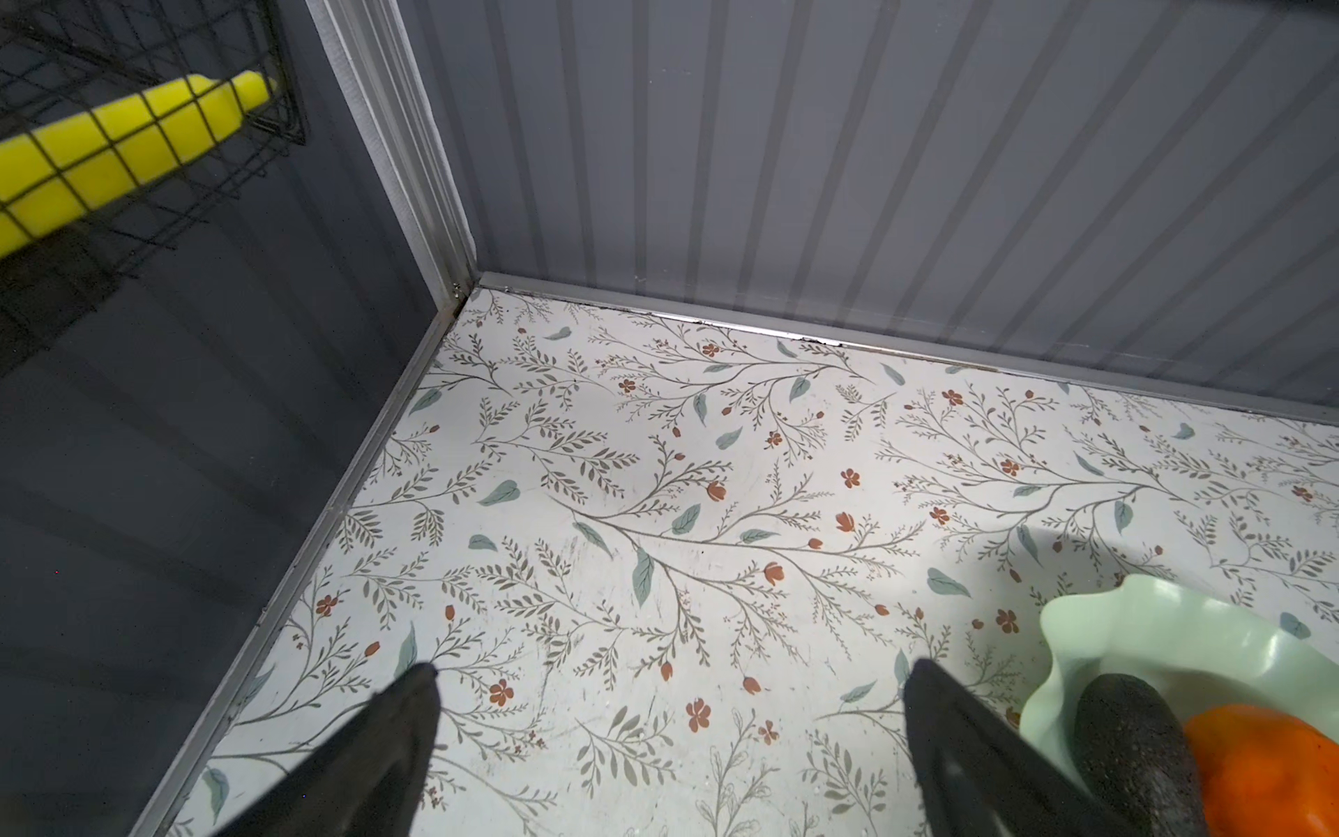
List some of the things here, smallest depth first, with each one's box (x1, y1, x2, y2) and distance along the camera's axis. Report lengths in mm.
1. dark avocado: [1072, 674, 1209, 837]; 265 mm
2. light green bowl: [1020, 575, 1339, 786]; 302 mm

